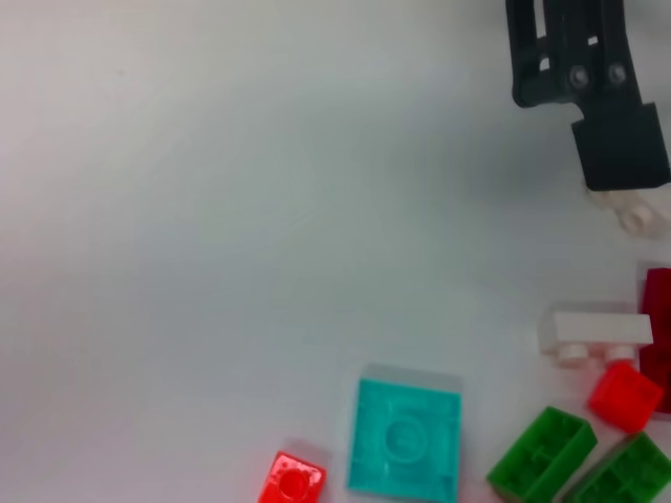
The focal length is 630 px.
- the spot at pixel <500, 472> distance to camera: 19 cm.
